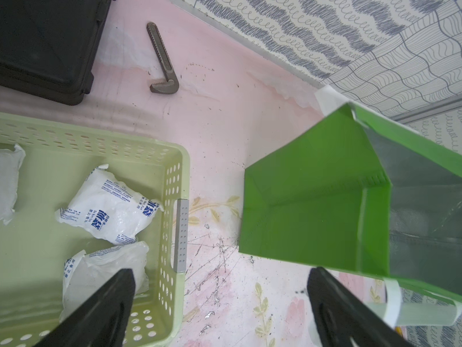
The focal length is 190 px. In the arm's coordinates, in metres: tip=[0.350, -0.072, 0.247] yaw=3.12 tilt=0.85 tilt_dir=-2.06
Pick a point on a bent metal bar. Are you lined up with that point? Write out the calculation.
Bent metal bar: pixel (162, 60)
Where the gripper would land if lowered straight down: (151, 243)
Error right in the image ≈ -0.010 m (measured in the arm's xy plane; from this camera angle, the point appears right of the landing spot)
Error up in the image ≈ 0.288 m
Image right, in the arm's axes = (cos(yaw), sin(yaw)) = (cos(3.12), sin(3.12)) = (-1.000, 0.022)
Image up, in the arm's axes = (-sin(yaw), cos(yaw)) = (-0.022, -1.000)
Move = error right · image right + error up · image up = -0.010 · (-1.000, 0.022) + 0.288 · (-0.022, -1.000) = (0.004, -0.288) m
New position = tip + move = (0.350, -0.072) + (0.004, -0.288) = (0.354, -0.360) m
Length of the move = √(0.004² + (-0.288)²) = 0.288 m
Lined up (within 0.02 m)? 0.288 ≥ 0.02, so no
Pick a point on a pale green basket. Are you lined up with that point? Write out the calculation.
Pale green basket: pixel (182, 168)
Where the gripper would land if lowered straight down: (151, 243)
Error right in the image ≈ 0.019 m
Error up in the image ≈ 0.092 m
Image right, in the arm's axes = (cos(yaw), sin(yaw)) = (cos(3.12), sin(3.12)) = (-1.000, 0.022)
Image up, in the arm's axes = (-sin(yaw), cos(yaw)) = (-0.022, -1.000)
Move = error right · image right + error up · image up = 0.019 · (-1.000, 0.022) + 0.092 · (-0.022, -1.000) = (-0.021, -0.092) m
New position = tip + move = (0.350, -0.072) + (-0.021, -0.092) = (0.329, -0.164) m
Length of the move = √((-0.021)² + (-0.092)²) = 0.094 m
Lined up (within 0.02 m)? 0.094 ≥ 0.02, so no
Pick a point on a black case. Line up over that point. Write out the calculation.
Black case: pixel (23, 45)
Where the gripper would land if lowered straight down: (151, 243)
Error right in the image ≈ -0.161 m
Error up in the image ≈ 0.201 m
Image right, in the arm's axes = (cos(yaw), sin(yaw)) = (cos(3.12), sin(3.12)) = (-1.000, 0.022)
Image up, in the arm's axes = (-sin(yaw), cos(yaw)) = (-0.022, -1.000)
Move = error right · image right + error up · image up = -0.161 · (-1.000, 0.022) + 0.201 · (-0.022, -1.000) = (0.157, -0.205) m
New position = tip + move = (0.350, -0.072) + (0.157, -0.205) = (0.507, -0.277) m
Length of the move = √(0.157² + (-0.205)²) = 0.258 m
Lined up before moving (within 0.02 m)? 0.258 ≥ 0.02, so no
